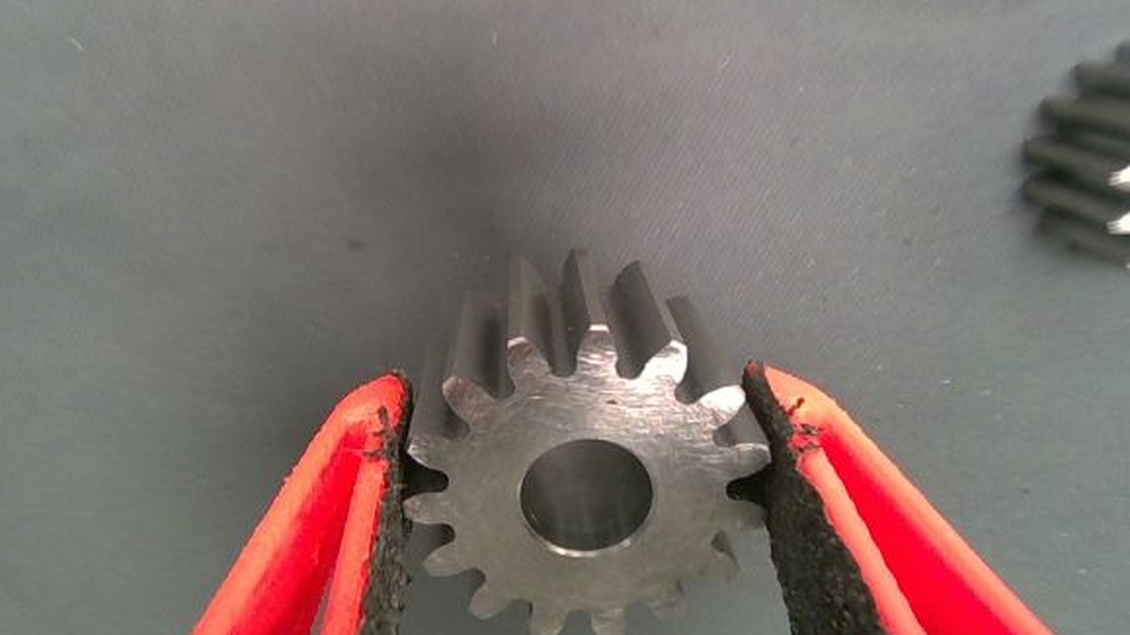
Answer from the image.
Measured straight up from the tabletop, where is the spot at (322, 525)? 78 millimetres
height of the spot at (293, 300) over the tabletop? 0 millimetres
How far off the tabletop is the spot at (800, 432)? 71 millimetres
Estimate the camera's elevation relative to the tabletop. 140 millimetres
